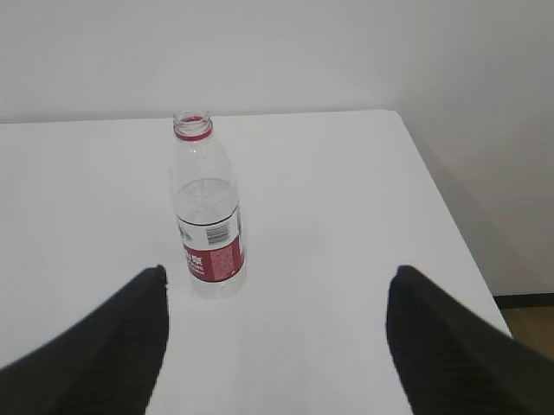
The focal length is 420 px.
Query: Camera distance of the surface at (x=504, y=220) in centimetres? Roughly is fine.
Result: 99 cm
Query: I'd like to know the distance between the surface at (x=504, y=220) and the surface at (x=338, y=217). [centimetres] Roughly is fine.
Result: 63 cm
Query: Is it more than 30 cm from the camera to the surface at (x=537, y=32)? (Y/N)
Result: Y
